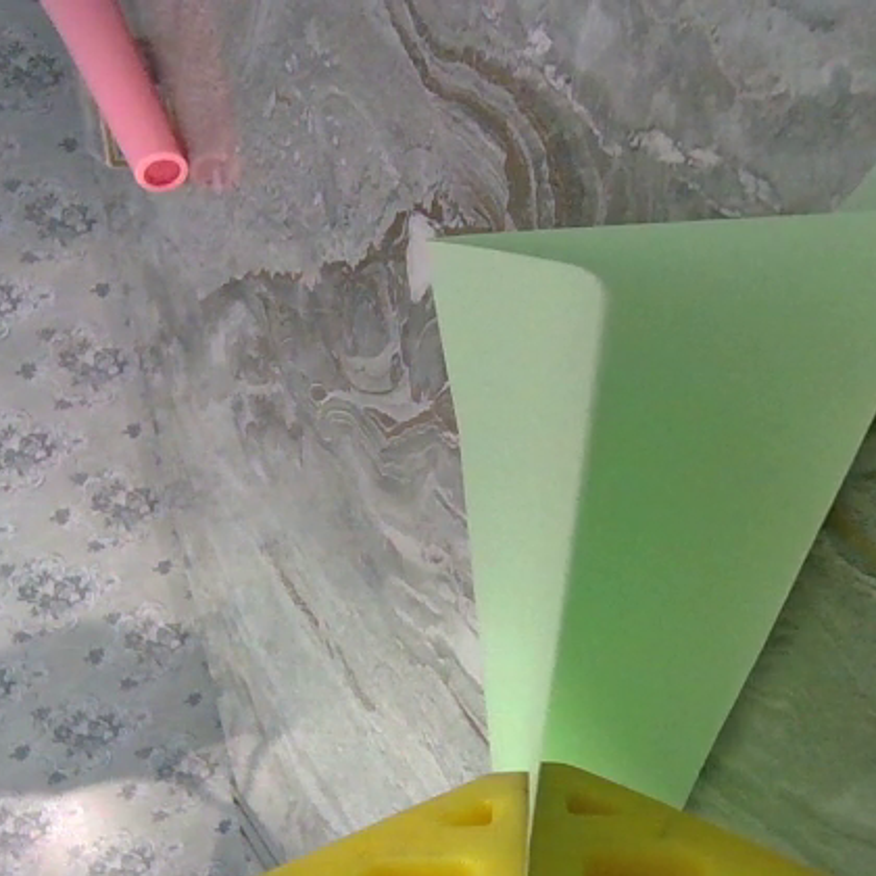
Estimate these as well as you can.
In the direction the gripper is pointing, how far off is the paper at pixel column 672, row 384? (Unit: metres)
0.012
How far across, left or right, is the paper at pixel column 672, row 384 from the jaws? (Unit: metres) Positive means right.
0.015
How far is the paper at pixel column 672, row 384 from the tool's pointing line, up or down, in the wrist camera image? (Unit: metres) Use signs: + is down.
-0.047
